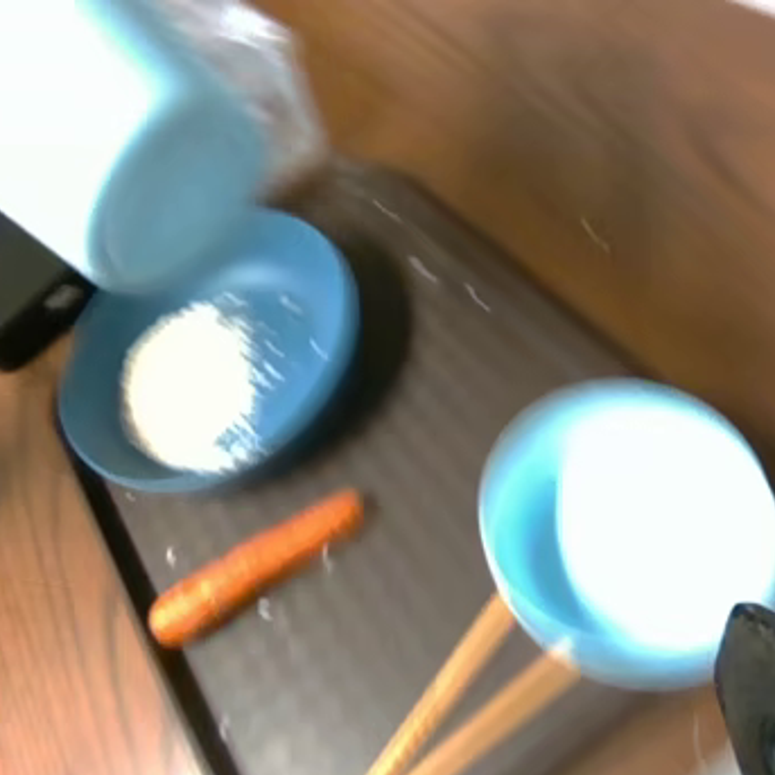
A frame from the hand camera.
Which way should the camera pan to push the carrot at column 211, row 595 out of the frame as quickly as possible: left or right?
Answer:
right
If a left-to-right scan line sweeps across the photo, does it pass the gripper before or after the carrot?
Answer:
after
